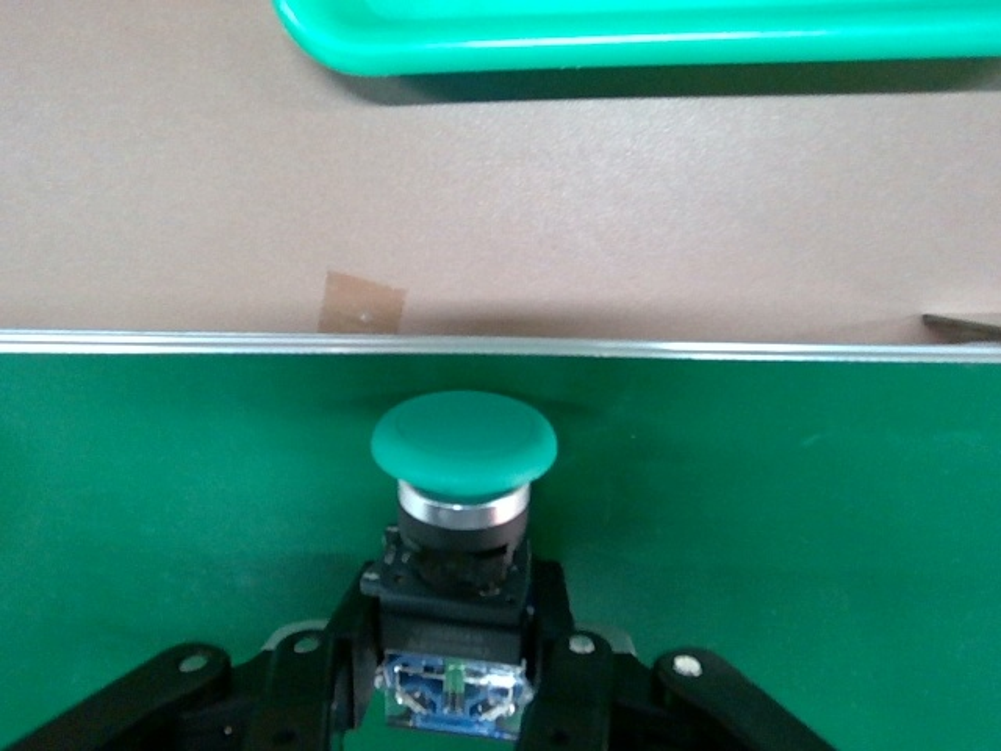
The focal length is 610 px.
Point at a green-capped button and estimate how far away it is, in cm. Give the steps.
Position in the image: (466, 446)
Endpoints: (373, 447), (556, 447)
Span in pixels = 556 - 373 = 183 px
Physical span ≈ 3.8 cm
Distance from the camera = focal length × physical span / span in pixels = 610 × 3.8 / 183 = 12.7 cm
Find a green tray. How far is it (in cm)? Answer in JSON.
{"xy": [366, 38], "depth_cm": 17.5}
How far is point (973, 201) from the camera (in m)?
0.19
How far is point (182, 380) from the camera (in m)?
0.15
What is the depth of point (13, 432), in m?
0.16
